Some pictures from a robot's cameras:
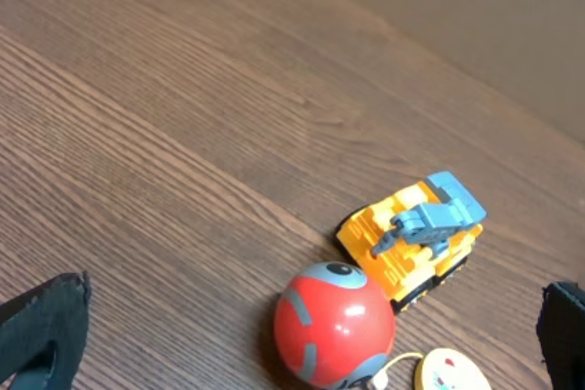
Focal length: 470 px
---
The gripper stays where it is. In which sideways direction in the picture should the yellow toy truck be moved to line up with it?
Left.
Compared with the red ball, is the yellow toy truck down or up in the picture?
Up.
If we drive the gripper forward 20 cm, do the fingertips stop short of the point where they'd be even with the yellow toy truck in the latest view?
No.
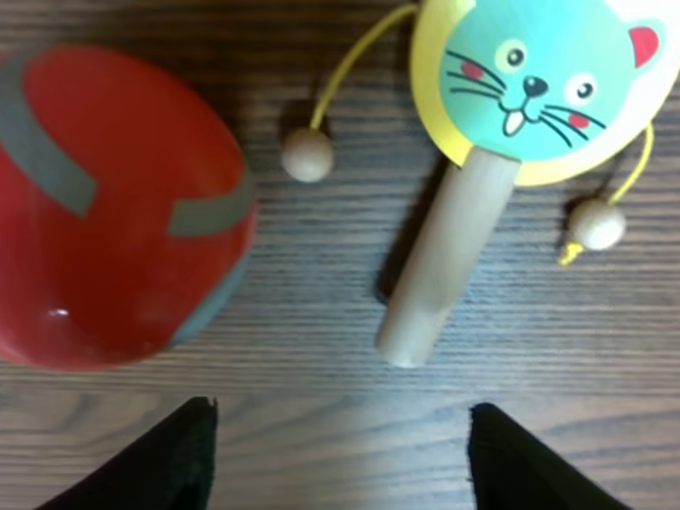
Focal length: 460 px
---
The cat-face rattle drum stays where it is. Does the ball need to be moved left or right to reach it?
Right.
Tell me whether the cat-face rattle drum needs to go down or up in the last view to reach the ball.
Down.
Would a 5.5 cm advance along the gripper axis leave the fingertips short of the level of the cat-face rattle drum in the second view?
No.
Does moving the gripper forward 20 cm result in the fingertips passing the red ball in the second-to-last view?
Yes.
